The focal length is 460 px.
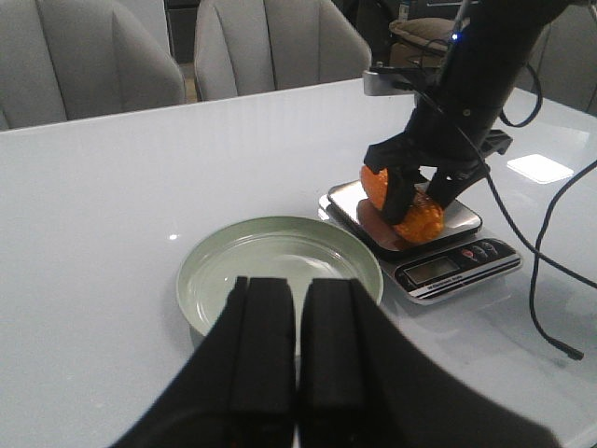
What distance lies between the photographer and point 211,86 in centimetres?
110.4

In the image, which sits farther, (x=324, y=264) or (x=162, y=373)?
(x=324, y=264)

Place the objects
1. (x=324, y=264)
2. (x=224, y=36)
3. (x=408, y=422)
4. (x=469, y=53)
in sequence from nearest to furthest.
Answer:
1. (x=408, y=422)
2. (x=469, y=53)
3. (x=324, y=264)
4. (x=224, y=36)

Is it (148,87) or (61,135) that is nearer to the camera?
(61,135)

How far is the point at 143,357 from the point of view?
1.294 feet

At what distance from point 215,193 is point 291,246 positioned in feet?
0.555

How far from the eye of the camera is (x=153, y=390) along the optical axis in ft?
1.208

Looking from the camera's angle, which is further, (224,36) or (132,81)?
(224,36)

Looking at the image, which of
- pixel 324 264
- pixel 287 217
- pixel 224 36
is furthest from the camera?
pixel 224 36

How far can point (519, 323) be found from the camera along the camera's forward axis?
43.4 centimetres

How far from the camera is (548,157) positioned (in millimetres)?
728

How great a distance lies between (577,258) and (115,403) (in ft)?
1.610

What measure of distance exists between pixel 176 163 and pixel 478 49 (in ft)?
1.561

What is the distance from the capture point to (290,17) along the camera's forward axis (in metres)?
1.220

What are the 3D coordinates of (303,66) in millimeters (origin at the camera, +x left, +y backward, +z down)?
(-12, -1256, -374)

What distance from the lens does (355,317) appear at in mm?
96

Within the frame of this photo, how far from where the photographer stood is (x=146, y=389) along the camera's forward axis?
369 millimetres

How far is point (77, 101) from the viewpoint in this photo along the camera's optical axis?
105.6 cm

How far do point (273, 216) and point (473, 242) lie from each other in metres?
0.221

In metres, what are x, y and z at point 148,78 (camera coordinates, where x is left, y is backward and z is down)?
(0.340, -1.039, -0.281)

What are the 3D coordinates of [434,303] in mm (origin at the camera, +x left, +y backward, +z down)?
(-133, -452, 99)

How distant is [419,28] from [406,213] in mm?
1616

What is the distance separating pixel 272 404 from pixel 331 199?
1.548ft
